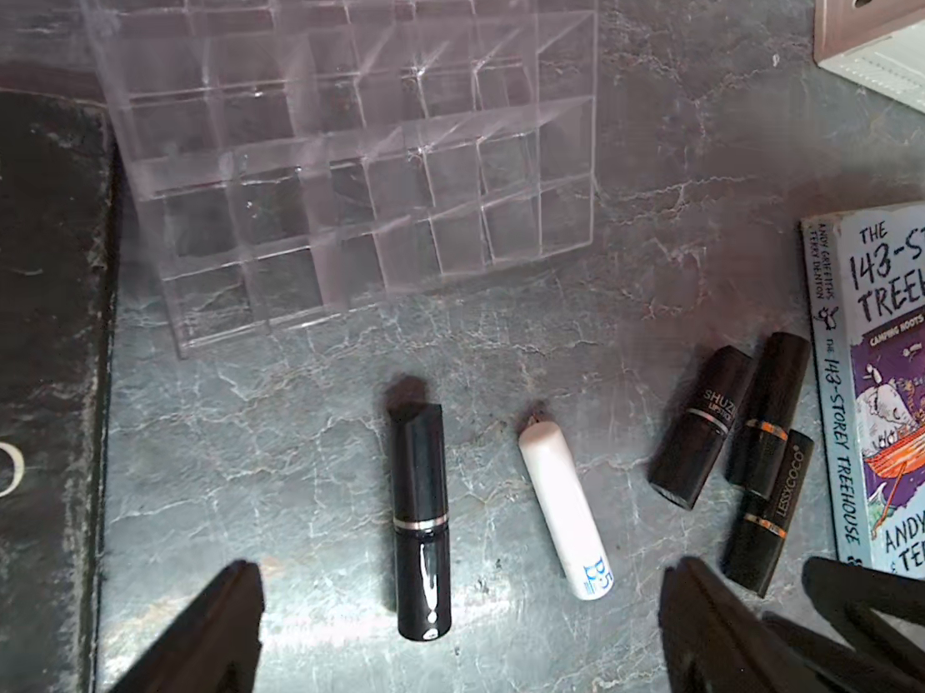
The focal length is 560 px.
Seen by the camera, which item is not farther left, the treehouse paperback at (924,380) or the white lipstick at (562,507)?
Answer:
The treehouse paperback.
An arm moving in from the image's right side grabs the first object it reaches horizontally. Which is it, the white lipstick at (562,507) or the treehouse paperback at (924,380)?
Answer:
The treehouse paperback.
